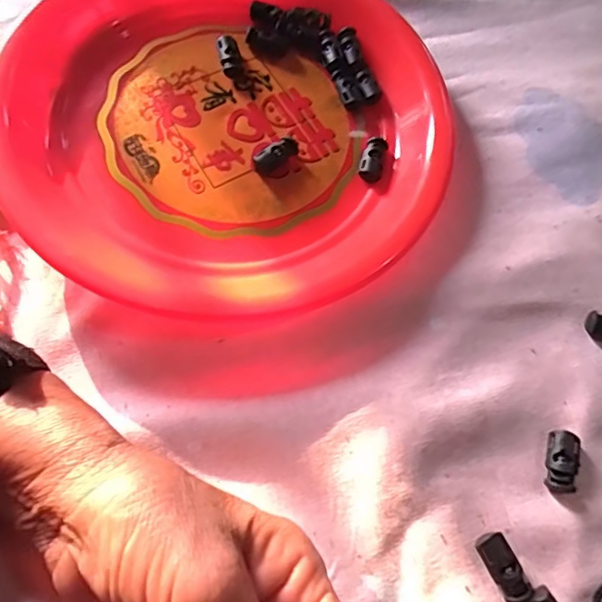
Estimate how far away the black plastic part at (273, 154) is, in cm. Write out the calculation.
Edge pixels: (256, 171), (296, 140)
Physical span ≈ 2.9 cm
Apparent span = √((296 - 256)² + (171 - 140)²) = 51 px
Focal length ≈ 540 px
Depth = focal length · physical span / apparent span = 540 · 2.9 / 51 = 30.7 cm
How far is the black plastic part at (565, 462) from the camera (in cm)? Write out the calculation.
Edge pixels: (564, 429), (559, 494)
Physical span ≈ 3.1 cm
Apparent span = √((564 - 559)² + (494 - 429)²) = 65 px
Depth = focal length · physical span / apparent span = 540 · 3.1 / 65 = 25.8 cm
